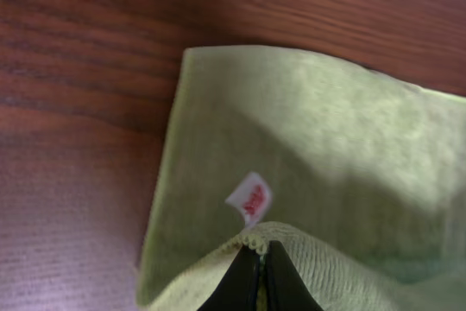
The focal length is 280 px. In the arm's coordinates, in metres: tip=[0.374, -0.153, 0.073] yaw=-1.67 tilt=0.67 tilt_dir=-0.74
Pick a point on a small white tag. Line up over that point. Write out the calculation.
Small white tag: at (250, 198)
Going straight down, the gripper lands at: (201, 219)
Gap right in the picture: about 0.031 m
Gap up in the picture: about 0.012 m
Picture right, in the arm's axes = (cos(yaw), sin(yaw)) = (cos(-1.67), sin(-1.67)) = (-0.099, -0.995)
Picture up, in the arm's axes = (-sin(yaw), cos(yaw)) = (0.995, -0.099)
Move = gap right * picture right + gap up * picture up = 0.031 * (-0.099, -0.995) + 0.012 * (0.995, -0.099) = (0.009, -0.032) m
Target = tip + move = (0.374, -0.153) + (0.009, -0.032) = (0.383, -0.185) m
Length of the move = sqrt(0.009^2 + (-0.032)^2) = 0.033 m
Lined up to begin with (within 0.02 m)? 0.033 >= 0.02, so no
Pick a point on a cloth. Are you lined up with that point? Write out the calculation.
Cloth: at (373, 149)
Going straight down, the gripper lands at: (201, 219)
Gap right in the picture: about 0.136 m
Gap up in the picture: about 0.048 m
Picture right, in the arm's axes = (cos(yaw), sin(yaw)) = (cos(-1.67), sin(-1.67)) = (-0.099, -0.995)
Picture up, in the arm's axes = (-sin(yaw), cos(yaw)) = (0.995, -0.099)
Move = gap right * picture right + gap up * picture up = 0.136 * (-0.099, -0.995) + 0.048 * (0.995, -0.099) = (0.034, -0.140) m
Target = tip + move = (0.374, -0.153) + (0.034, -0.140) = (0.408, -0.293) m
Length of the move = sqrt(0.034^2 + (-0.140)^2) = 0.144 m
Lined up (within 0.02 m)? 0.144 >= 0.02, so no
